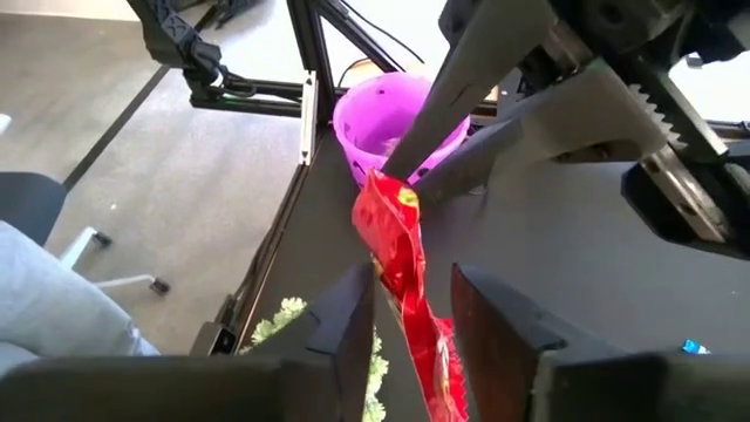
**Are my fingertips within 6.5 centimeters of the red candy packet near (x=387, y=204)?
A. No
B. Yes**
B

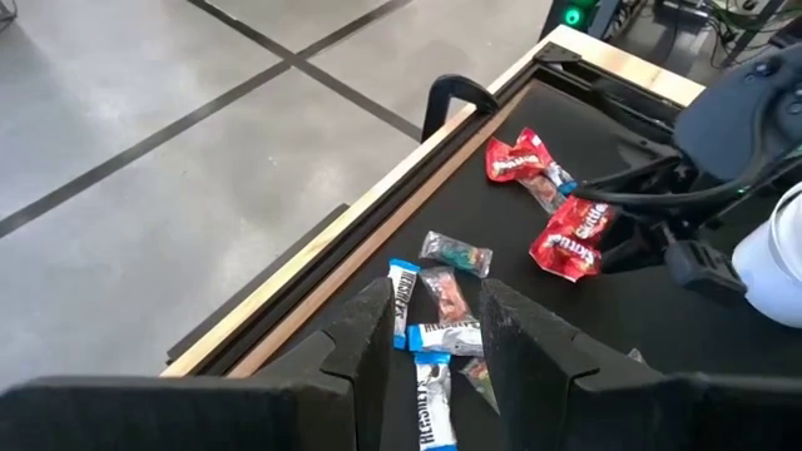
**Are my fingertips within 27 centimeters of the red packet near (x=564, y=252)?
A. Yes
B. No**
B

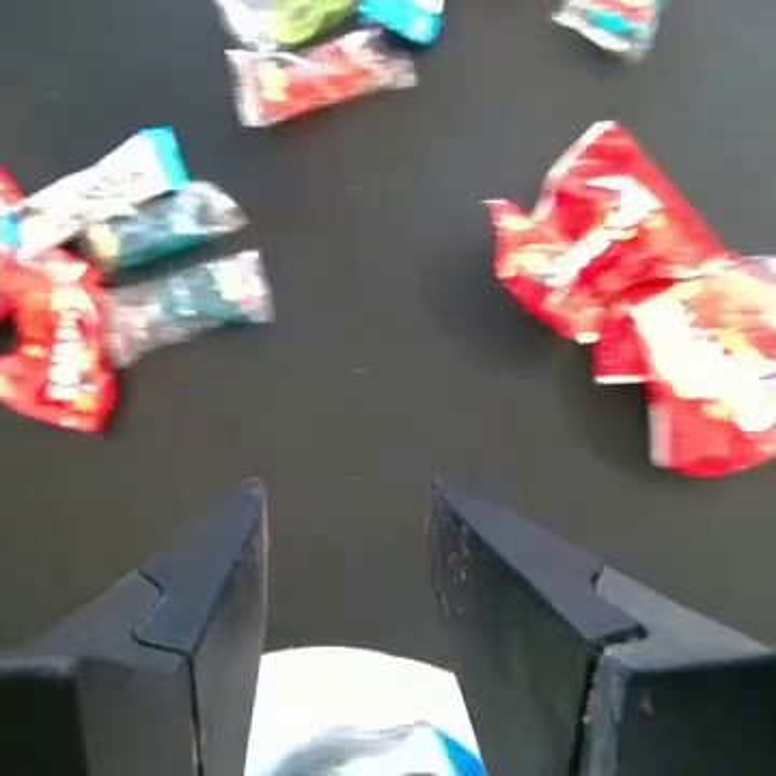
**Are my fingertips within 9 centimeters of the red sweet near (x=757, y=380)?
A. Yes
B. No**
B

